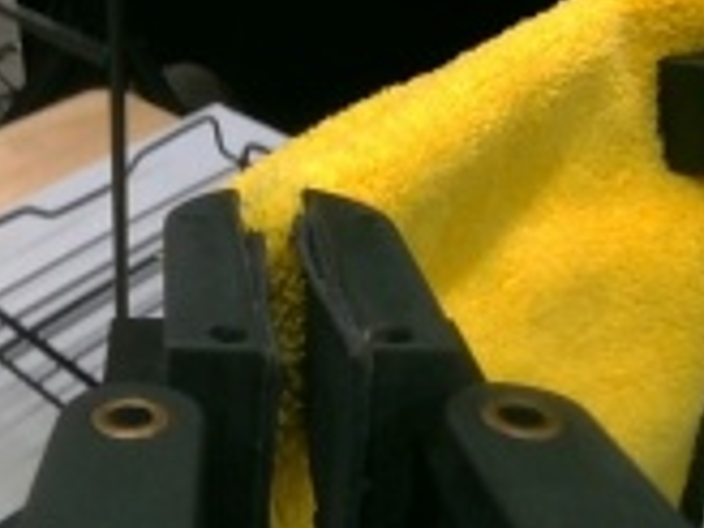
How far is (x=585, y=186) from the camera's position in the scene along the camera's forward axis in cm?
17.4

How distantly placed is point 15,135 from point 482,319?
0.502 m

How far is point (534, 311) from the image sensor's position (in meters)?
0.166

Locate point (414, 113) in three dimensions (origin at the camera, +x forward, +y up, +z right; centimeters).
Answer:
(13.9, 2.2, 0.9)

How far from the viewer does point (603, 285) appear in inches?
6.79

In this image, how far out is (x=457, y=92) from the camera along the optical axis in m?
0.146

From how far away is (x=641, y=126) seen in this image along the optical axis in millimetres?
179

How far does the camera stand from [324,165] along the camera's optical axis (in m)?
0.120

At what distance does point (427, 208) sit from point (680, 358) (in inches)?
2.61

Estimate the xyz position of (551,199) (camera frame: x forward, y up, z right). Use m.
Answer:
(0.170, 0.011, 0.033)

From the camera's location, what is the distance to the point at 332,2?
52.15 inches

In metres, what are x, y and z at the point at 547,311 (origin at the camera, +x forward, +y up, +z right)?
(0.167, -0.008, 0.032)

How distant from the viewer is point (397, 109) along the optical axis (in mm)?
139

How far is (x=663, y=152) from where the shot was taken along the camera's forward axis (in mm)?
182
